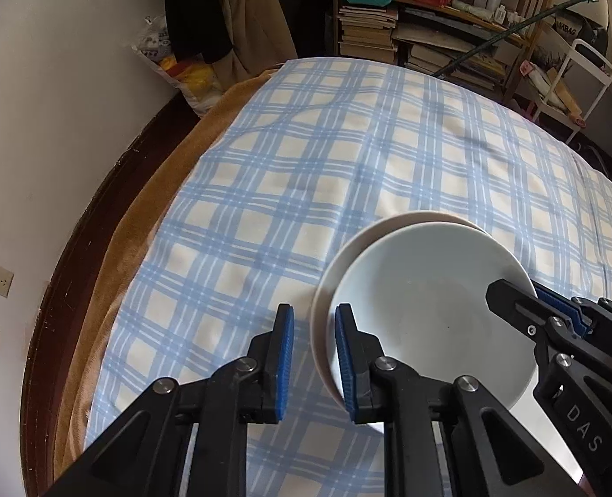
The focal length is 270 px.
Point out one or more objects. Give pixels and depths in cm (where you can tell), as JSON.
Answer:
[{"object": "cream bowl", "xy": [353, 243], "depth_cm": 15.4}, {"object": "white cart", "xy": [594, 106]}, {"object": "cloth", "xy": [361, 155], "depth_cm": 25.2}]

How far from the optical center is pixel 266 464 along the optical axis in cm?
15.4

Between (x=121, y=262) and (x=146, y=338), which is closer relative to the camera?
(x=146, y=338)

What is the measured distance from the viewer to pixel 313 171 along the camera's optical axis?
25.1 centimetres

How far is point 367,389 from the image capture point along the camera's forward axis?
2.78 inches

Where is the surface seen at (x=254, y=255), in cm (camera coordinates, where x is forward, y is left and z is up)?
(22.6, 4.3, -0.6)

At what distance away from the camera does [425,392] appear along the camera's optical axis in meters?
0.062

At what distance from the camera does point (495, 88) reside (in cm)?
69.6

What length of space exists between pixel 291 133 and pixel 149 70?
0.875 metres

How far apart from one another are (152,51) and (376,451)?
1025 mm

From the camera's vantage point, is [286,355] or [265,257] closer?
[286,355]

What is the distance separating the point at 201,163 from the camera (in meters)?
0.285

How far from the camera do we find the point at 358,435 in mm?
161

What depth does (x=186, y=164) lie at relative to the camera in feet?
1.169

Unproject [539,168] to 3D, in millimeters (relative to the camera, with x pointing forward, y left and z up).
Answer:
(240, -299, 102)

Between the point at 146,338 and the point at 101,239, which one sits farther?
the point at 101,239

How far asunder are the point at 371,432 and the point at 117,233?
0.423m

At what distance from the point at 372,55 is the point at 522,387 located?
1.005 metres
